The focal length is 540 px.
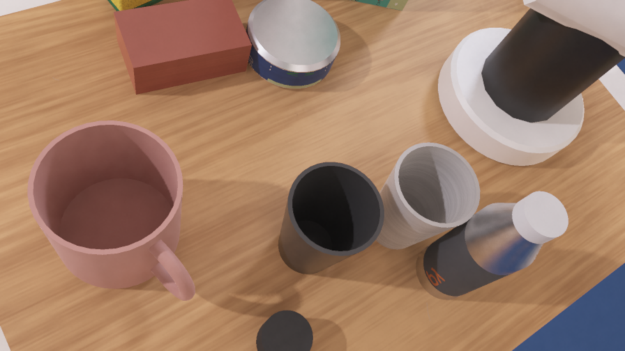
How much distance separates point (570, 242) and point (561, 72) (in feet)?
0.534

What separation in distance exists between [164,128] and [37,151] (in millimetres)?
97

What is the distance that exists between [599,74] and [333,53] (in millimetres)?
219

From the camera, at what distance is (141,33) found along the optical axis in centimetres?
43.3

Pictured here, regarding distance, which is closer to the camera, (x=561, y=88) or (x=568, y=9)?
(x=568, y=9)

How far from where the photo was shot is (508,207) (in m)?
0.351

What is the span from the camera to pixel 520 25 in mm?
459

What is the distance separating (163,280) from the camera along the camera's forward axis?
14.63 inches

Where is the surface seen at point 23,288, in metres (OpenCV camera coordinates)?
(-0.200, 0.078, 0.372)

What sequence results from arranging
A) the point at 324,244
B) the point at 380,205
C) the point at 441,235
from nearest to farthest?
the point at 380,205 < the point at 324,244 < the point at 441,235

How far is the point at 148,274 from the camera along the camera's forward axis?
1.245ft

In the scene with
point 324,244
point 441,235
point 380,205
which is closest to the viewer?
point 380,205

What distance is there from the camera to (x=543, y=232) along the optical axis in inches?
12.69

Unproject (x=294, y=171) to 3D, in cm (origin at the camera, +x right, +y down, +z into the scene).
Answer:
(-1.5, -0.3, 45.9)

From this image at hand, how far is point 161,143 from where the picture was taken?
0.344 meters

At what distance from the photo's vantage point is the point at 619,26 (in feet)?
1.210

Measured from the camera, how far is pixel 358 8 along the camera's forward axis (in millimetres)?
554

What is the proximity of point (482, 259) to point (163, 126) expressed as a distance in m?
0.271

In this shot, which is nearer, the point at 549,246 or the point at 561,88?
the point at 561,88

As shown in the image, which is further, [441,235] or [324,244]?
[441,235]

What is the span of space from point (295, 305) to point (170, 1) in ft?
0.988

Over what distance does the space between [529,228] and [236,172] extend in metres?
0.231

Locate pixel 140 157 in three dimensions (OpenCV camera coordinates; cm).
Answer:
(-12.1, -1.3, 38.0)
